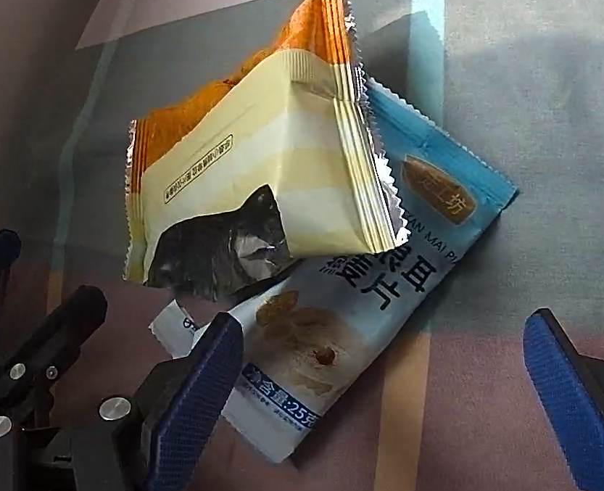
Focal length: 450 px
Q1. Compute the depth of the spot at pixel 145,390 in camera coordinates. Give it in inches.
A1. 3.5 inches

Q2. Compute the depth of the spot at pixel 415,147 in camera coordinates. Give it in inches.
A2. 5.4 inches

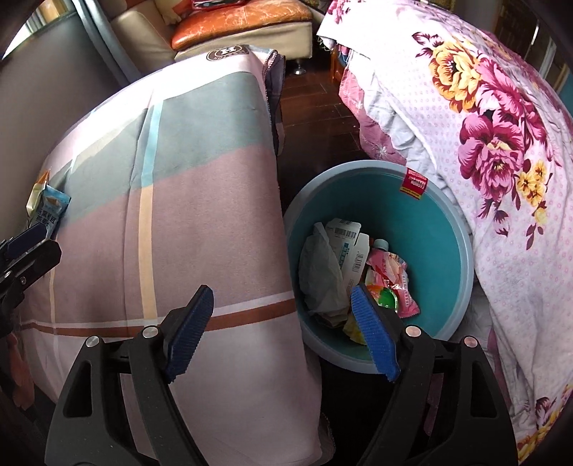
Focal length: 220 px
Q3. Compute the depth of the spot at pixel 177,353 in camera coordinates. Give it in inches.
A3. 2.6 inches

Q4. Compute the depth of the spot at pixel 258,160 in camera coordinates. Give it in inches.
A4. 7.4 inches

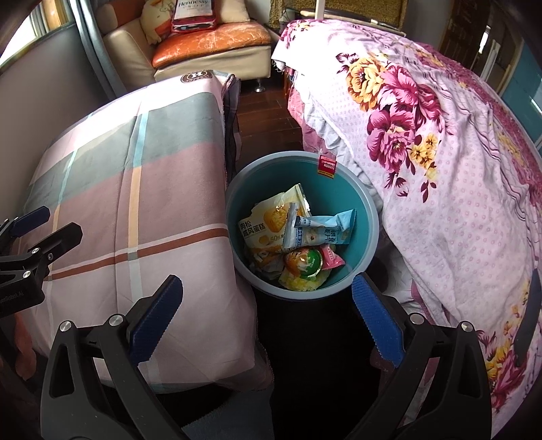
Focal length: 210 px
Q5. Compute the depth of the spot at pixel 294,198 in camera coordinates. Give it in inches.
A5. 13.8 inches

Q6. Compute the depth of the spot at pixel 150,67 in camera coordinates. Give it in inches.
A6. 29.0 inches

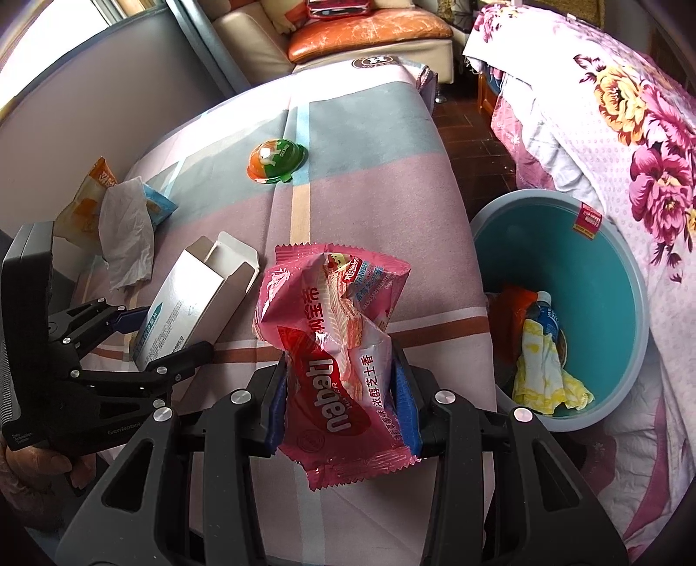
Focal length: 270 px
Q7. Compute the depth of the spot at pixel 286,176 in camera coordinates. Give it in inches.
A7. 8.9 inches

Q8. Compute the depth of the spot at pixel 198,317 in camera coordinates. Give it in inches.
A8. 6.4 inches

